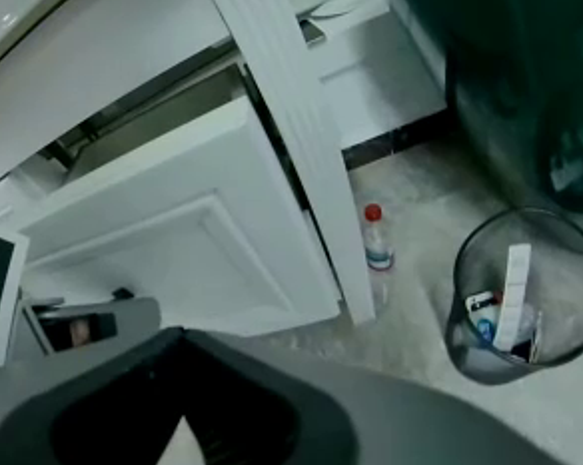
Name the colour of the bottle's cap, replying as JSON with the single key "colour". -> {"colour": "red"}
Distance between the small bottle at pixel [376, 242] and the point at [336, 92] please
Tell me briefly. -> They're about 372 mm apart.
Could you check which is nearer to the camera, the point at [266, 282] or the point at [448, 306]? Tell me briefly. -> The point at [266, 282] is nearer.
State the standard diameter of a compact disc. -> 12 centimetres
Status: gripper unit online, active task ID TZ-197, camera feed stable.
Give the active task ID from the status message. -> TZ-197
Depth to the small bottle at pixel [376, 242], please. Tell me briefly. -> It's roughly 630 mm from the lens.
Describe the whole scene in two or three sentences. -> A white cabinet with a panelled front stands open on the left, seen at a tilted angle. On the pale floor to its right are a plastic bottle and a dark mesh bin with some rubbish in it. Part of a dark gripper fills the bottom of the view.
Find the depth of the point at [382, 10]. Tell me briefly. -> The camera is 590 mm from the point at [382, 10].
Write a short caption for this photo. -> Open white drawer above a cluttered floor
